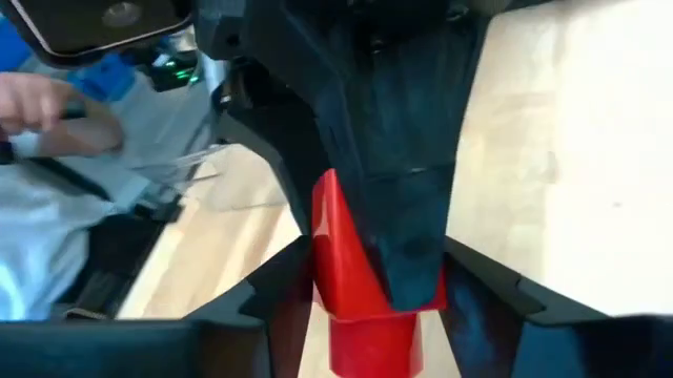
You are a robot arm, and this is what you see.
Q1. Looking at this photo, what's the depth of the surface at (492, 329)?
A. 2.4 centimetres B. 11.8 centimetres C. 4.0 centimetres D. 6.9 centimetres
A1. D.

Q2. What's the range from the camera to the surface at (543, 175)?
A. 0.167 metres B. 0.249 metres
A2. B.

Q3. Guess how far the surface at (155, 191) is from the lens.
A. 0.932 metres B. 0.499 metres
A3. B.

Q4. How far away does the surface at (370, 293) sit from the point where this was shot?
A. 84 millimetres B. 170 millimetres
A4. A.

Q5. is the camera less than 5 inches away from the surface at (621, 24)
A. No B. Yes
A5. A.

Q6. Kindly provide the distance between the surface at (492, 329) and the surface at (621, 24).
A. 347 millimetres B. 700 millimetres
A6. A.

